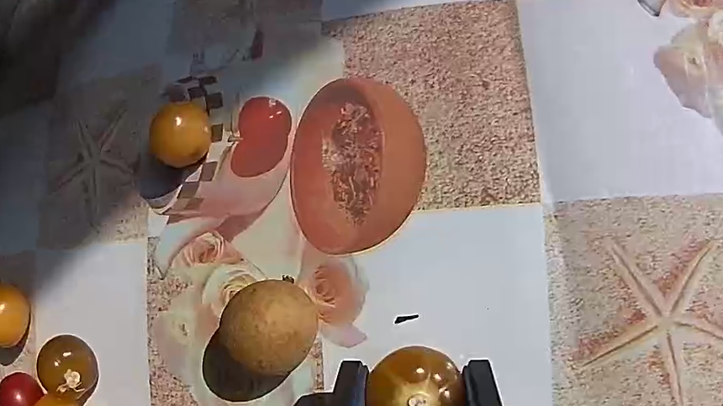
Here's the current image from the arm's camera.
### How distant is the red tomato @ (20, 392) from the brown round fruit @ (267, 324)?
It's about 11.8 centimetres.

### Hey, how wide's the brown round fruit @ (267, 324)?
Around 2.4 centimetres, I'd say.

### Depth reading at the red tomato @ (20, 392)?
About 14.7 centimetres.

